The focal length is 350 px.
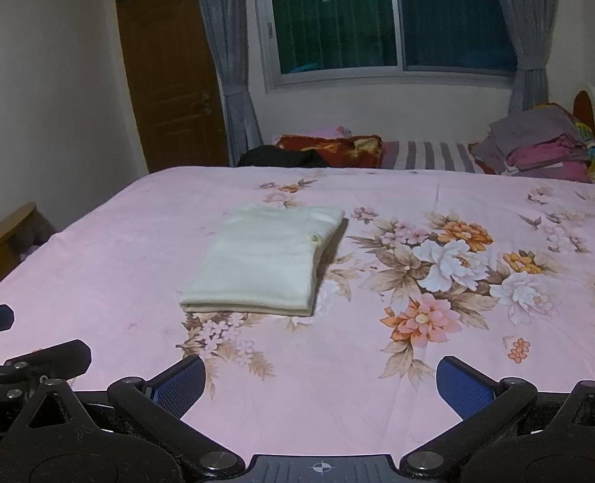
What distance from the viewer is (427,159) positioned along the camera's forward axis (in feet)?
5.642

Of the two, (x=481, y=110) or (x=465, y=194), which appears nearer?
(x=465, y=194)

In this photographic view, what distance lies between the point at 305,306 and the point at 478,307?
19.9cm

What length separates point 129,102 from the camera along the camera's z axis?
7.928 feet

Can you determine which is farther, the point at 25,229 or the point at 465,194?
the point at 25,229

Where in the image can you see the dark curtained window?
(393,20)

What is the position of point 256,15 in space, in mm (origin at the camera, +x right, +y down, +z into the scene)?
(-286, -1493, 1944)

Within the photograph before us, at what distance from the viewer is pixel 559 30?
1.371 metres

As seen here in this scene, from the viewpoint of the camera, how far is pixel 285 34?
6.560 feet

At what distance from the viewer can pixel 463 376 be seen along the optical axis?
0.108 m

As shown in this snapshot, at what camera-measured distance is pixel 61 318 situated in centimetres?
43.7

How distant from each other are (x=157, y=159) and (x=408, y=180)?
237.9cm

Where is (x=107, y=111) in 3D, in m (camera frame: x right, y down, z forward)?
(-1.502, -1.054, 2.343)

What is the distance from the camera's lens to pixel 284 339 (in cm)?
36.0

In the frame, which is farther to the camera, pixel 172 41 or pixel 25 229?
pixel 172 41

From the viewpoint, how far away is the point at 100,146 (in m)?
2.356

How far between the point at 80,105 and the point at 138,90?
0.472m

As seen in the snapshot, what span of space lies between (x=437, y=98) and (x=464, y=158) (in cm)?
48.3
